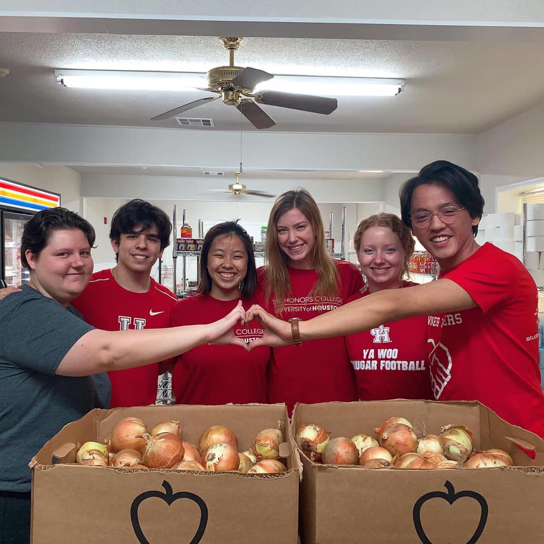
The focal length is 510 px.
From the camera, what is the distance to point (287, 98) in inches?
142

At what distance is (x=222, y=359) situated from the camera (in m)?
2.04

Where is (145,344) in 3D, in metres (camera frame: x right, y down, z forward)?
(-0.30, 0.17, 1.21)

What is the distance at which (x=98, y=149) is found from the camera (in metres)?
6.72

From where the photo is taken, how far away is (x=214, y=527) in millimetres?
863

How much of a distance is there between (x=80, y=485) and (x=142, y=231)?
149cm

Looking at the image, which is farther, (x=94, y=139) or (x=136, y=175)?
(x=136, y=175)

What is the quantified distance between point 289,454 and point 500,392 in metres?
0.67

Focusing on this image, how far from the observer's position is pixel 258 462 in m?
1.13

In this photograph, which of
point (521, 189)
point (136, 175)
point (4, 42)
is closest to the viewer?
point (4, 42)

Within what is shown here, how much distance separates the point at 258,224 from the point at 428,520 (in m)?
11.7

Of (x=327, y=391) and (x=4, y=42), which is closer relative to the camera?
(x=327, y=391)

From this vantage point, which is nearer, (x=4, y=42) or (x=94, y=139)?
(x=4, y=42)

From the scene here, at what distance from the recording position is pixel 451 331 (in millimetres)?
1470

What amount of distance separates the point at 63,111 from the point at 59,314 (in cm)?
553

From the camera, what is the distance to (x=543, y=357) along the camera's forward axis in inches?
134

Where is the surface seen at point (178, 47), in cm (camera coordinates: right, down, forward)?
(-75, -181, 407)

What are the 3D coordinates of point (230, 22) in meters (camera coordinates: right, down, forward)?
(-0.21, -1.24, 2.51)

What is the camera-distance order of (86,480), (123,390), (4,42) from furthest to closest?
(4,42), (123,390), (86,480)

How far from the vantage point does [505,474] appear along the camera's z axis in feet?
2.80

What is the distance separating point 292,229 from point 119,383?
977 mm

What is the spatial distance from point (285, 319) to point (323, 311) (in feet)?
0.54

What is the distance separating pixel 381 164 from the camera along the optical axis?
6891 millimetres
